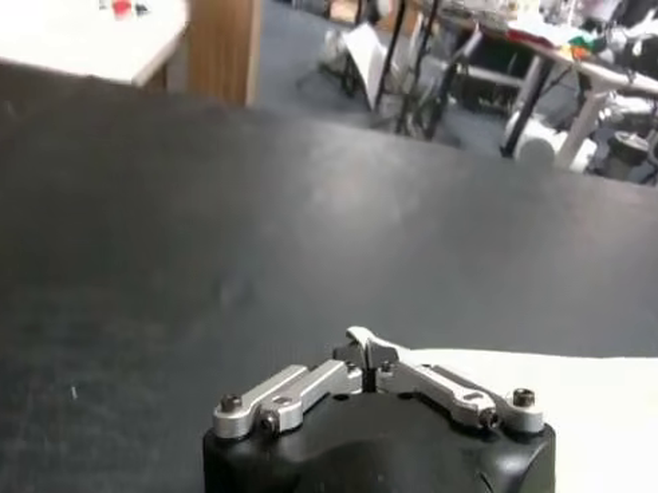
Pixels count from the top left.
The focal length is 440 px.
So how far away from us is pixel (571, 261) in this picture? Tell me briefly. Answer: Roughly 38.0 centimetres from the viewpoint.
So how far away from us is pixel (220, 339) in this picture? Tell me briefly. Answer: Roughly 23.4 centimetres from the viewpoint.
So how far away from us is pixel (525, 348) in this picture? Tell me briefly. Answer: Roughly 27.8 centimetres from the viewpoint.
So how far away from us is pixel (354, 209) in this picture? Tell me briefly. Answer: Roughly 36.9 centimetres from the viewpoint.
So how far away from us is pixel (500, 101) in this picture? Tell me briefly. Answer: Roughly 381.8 centimetres from the viewpoint.
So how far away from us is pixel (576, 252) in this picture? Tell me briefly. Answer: Roughly 39.5 centimetres from the viewpoint.
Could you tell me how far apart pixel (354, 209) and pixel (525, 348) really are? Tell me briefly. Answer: 17.0 centimetres
